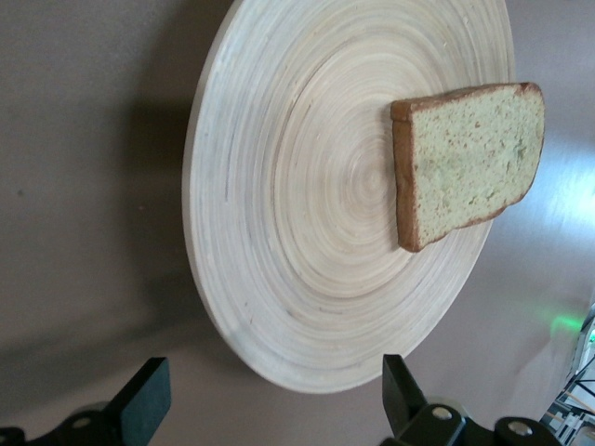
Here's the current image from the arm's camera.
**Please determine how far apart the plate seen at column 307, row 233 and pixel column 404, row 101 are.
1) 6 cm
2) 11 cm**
2

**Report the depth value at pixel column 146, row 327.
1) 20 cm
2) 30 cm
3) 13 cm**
1

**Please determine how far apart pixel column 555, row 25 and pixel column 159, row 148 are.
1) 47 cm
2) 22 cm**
1

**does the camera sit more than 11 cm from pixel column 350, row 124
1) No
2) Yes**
2

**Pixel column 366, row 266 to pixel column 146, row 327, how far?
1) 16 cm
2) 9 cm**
1

